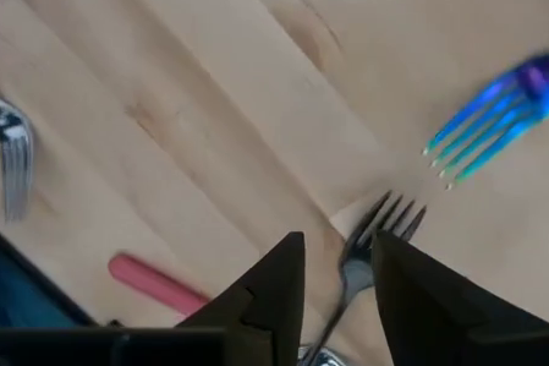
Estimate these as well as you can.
Project the fingertip-to-red fork handle vector onto the approach axis: how long is it? Roughly is fine. Reply in plain English.
The red fork handle: 110 millimetres.
Along the gripper's pointing direction, how far is the fingertip plane from the blue fork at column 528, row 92? Roughly is fine. Reply in plain English.
Approx. 61 millimetres.
For the blue fork, what's the left/right correction for the gripper? Roughly is fine. Reply in plain English.
Best guess: 77 millimetres to the right.
